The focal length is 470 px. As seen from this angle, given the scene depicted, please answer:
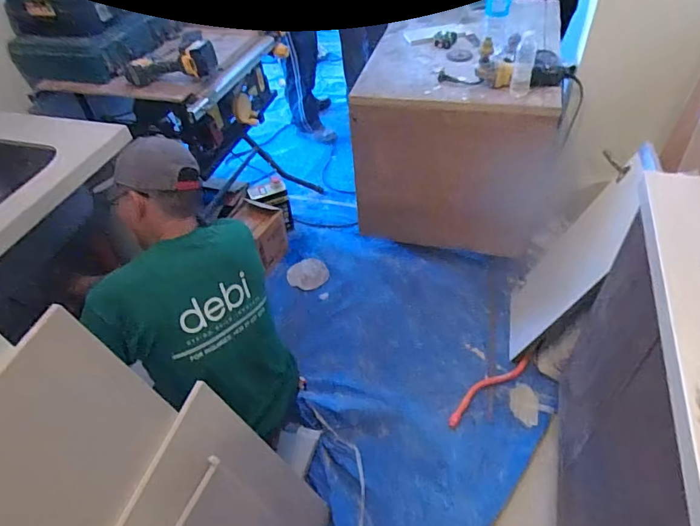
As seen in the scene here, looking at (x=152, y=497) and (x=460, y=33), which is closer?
(x=152, y=497)

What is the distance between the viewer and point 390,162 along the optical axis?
1890 mm

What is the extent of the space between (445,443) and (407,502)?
0.217 meters

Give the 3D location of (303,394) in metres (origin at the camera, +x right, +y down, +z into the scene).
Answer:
(-0.160, 0.456, 1.628)

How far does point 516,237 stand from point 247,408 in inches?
51.74

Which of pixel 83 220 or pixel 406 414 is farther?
pixel 406 414

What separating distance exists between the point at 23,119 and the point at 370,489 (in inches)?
71.82

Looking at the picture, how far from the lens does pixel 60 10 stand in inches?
62.70

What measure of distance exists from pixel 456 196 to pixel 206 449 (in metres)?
1.431

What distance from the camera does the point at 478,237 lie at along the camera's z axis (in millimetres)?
2027

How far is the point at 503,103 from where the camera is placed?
4.854 feet

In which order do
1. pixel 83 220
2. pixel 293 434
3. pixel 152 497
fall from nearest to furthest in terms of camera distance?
1. pixel 152 497
2. pixel 83 220
3. pixel 293 434

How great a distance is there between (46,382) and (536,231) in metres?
1.720

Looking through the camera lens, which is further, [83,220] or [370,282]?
[370,282]

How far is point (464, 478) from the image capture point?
1.416m

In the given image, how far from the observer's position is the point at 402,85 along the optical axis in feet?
5.398

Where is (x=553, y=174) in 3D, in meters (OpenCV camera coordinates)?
(0.770, -0.334, 1.784)

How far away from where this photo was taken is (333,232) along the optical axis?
7.582 feet

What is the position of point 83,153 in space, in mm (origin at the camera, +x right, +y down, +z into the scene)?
(-760, -313, 1341)

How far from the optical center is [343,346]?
71.42 inches

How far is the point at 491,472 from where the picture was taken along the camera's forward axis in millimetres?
1420

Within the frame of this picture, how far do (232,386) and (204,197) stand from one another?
119.5 cm

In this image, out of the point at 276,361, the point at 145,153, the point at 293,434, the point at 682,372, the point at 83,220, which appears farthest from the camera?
the point at 293,434
